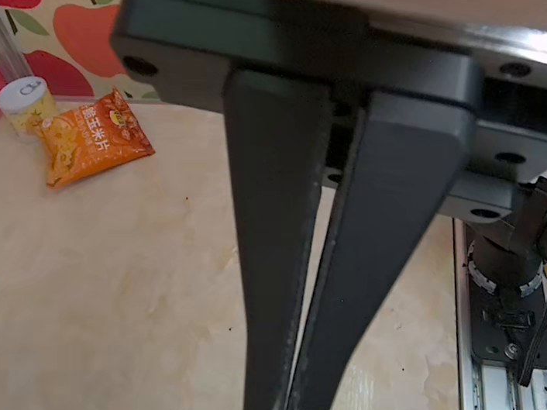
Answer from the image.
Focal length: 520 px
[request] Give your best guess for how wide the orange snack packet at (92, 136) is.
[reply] ~12.8 cm
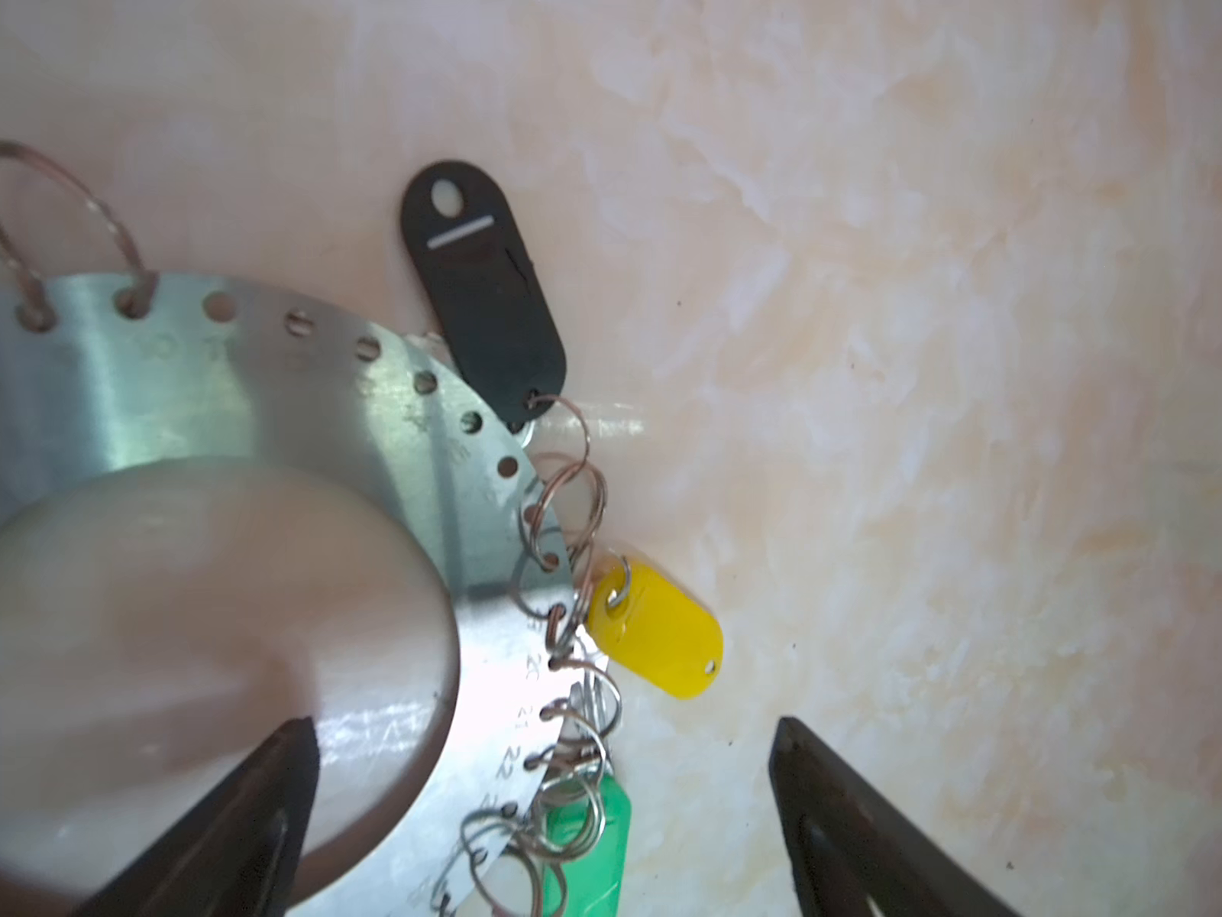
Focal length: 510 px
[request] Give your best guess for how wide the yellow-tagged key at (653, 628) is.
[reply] ~2.2 cm
